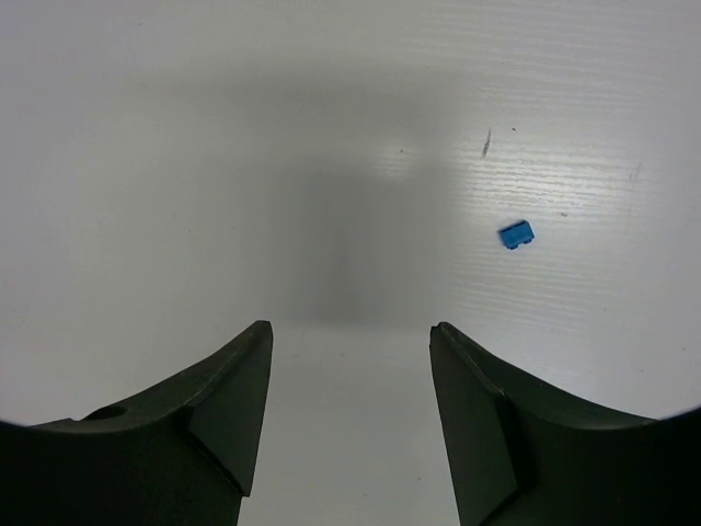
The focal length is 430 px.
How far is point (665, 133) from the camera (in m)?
0.220
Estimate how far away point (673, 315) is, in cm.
24.1
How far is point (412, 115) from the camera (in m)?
0.235
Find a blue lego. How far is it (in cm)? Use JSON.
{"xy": [517, 235], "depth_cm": 23.8}
